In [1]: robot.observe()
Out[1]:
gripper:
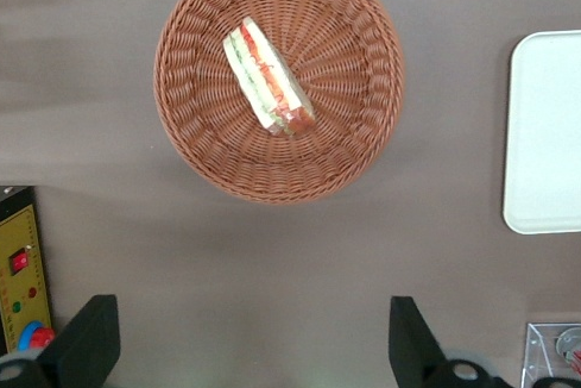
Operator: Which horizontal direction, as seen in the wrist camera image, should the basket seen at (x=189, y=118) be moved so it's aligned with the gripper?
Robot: right
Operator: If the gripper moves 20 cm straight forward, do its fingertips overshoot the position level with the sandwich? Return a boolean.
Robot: false
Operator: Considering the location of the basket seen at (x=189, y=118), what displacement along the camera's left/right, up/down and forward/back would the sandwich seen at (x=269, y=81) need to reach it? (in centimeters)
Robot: 10.4 cm to the left, 3.2 cm down, 8.9 cm forward
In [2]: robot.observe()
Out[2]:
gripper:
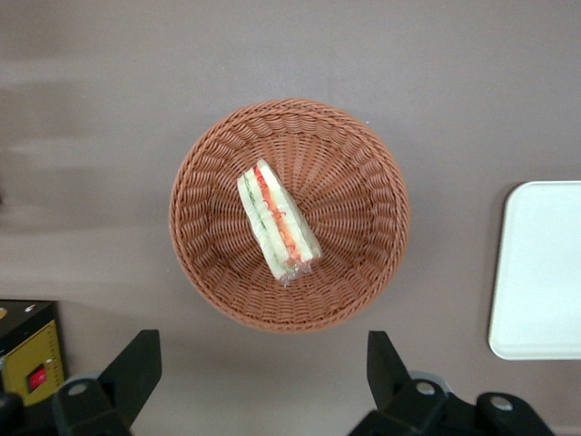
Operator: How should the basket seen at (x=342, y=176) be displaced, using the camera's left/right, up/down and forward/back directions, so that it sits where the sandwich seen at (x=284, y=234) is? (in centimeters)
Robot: 7.3 cm to the left, 7.2 cm down, 7.9 cm back
